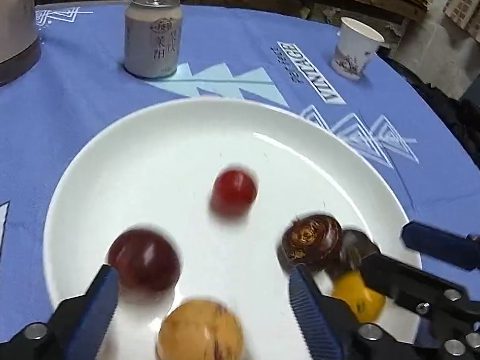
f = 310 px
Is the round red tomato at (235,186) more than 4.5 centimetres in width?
No.
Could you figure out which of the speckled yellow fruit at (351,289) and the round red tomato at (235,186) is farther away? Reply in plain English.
Of the speckled yellow fruit at (351,289) and the round red tomato at (235,186), the one sitting further away is the round red tomato.
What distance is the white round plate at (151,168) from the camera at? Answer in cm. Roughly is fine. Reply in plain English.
The white round plate at (151,168) lies at roughly 24 centimetres from the camera.
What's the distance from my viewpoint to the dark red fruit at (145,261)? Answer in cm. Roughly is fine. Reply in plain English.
The dark red fruit at (145,261) lies at roughly 15 centimetres from the camera.
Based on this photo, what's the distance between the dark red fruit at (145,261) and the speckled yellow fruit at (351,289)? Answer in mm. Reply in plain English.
The speckled yellow fruit at (351,289) lies at a distance from the dark red fruit at (145,261) of about 118 millimetres.
